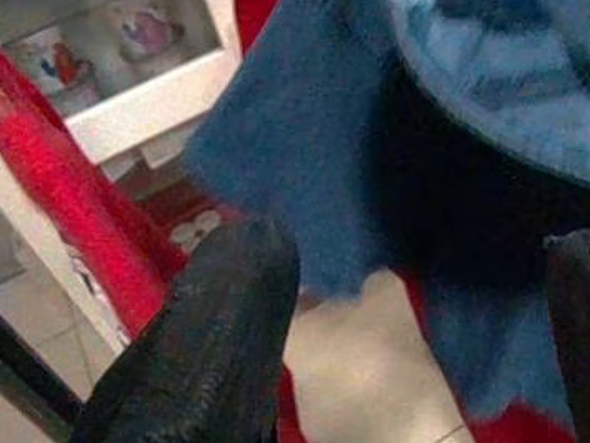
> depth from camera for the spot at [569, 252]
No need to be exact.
88 millimeters
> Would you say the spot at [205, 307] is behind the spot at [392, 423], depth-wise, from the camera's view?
no
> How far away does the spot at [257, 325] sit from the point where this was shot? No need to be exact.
77 millimeters
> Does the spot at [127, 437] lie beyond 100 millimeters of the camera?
no
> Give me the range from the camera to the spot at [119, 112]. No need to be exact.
790 millimeters
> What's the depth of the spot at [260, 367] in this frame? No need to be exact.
78 millimeters
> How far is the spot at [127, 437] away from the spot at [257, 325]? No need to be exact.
20 millimeters
